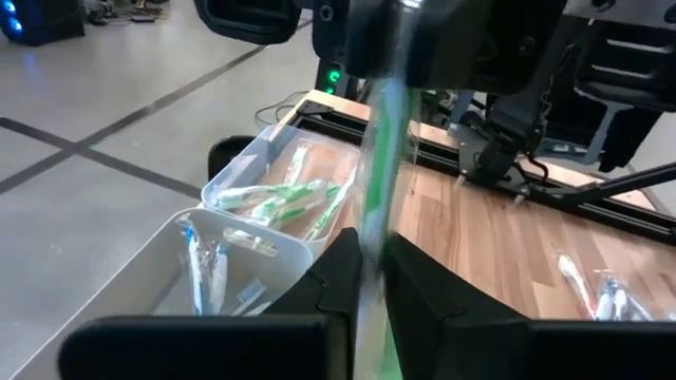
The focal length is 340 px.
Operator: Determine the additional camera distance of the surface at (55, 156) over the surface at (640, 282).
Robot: ~1.17 m.
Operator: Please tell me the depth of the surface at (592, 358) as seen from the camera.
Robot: ~0.04 m.
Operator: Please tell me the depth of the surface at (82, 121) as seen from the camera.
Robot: ~1.94 m.
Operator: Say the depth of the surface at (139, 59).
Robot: ~2.71 m.
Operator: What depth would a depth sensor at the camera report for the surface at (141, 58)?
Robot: ~2.73 m.
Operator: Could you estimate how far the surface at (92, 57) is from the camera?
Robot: ~2.58 m.
